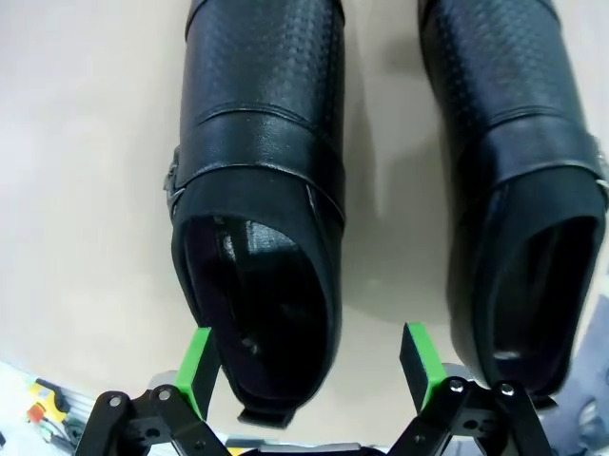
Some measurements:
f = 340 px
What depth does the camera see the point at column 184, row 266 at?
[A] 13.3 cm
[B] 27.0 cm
[A]

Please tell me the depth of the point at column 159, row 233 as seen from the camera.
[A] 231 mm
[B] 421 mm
[A]

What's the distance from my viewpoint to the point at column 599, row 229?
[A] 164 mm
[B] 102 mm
[B]

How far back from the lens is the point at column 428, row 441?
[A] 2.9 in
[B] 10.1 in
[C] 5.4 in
[A]

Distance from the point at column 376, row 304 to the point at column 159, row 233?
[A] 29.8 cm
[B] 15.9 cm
[B]

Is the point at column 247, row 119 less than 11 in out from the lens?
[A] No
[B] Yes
[B]

